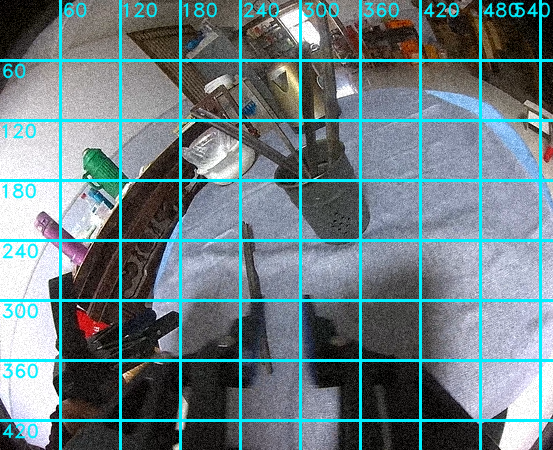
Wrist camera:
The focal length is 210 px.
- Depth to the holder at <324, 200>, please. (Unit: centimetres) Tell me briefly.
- Approximately 19.8 cm.
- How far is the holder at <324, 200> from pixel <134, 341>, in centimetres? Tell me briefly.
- Roughly 22.4 cm in a straight line.
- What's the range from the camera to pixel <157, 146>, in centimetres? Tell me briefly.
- 167.5 cm or so.
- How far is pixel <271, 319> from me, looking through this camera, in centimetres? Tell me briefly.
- Estimated at 22.9 cm.
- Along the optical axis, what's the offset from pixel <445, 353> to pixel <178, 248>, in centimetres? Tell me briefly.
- About 40.5 cm.
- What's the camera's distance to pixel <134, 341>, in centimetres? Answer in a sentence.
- That's 13.8 cm.
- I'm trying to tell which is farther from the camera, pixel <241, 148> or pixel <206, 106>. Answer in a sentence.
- Pixel <206, 106> lies farther out.
